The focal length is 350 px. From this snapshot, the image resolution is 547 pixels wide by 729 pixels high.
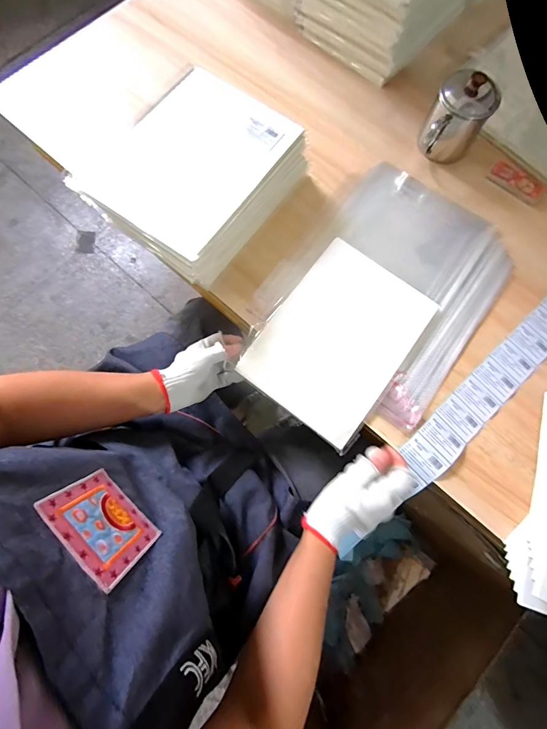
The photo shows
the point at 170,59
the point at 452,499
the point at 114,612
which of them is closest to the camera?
the point at 114,612

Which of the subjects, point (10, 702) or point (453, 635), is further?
point (453, 635)

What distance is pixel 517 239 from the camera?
568 millimetres

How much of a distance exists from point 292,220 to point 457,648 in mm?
987

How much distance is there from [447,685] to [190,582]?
81.4 cm

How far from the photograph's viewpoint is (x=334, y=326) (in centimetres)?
52.3

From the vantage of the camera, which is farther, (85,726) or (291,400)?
(291,400)

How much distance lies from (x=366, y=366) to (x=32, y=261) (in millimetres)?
1448

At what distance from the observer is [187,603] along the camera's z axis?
273 millimetres

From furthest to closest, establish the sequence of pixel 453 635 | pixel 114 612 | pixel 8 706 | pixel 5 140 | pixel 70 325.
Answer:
pixel 5 140 → pixel 70 325 → pixel 453 635 → pixel 114 612 → pixel 8 706

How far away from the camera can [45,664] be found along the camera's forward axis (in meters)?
0.186

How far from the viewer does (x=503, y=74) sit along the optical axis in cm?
62.0

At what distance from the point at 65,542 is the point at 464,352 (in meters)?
0.530

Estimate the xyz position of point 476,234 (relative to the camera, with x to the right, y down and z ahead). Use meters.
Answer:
(0.329, -0.211, 0.575)

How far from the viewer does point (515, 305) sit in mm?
543

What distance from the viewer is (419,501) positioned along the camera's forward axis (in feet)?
3.320

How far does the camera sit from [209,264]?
0.499m

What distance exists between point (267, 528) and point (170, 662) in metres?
0.245

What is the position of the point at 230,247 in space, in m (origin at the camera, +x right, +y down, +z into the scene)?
(-0.064, -0.174, 0.524)

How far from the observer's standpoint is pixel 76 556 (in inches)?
9.63

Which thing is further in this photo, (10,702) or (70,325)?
(70,325)

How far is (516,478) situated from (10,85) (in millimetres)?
1033

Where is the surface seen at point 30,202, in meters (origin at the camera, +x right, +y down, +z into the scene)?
(-1.035, -0.687, 1.498)
